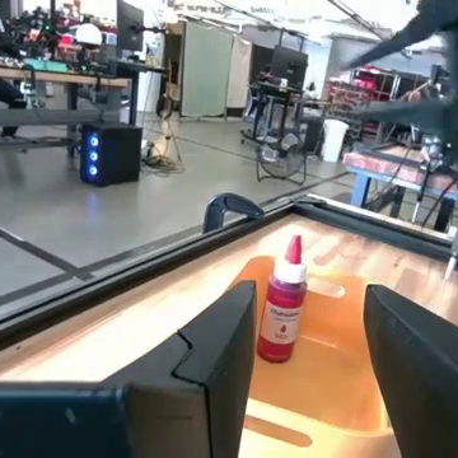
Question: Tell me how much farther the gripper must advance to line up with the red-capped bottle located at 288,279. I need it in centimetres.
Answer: The red-capped bottle located at 288,279 is 22.7 cm ahead.

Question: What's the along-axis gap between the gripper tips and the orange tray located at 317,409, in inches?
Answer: 6.9 in from the fingertips.

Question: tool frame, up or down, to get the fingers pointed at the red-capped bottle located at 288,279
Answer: Shift down.

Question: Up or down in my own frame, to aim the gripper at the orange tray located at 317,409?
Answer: The gripper should go down.

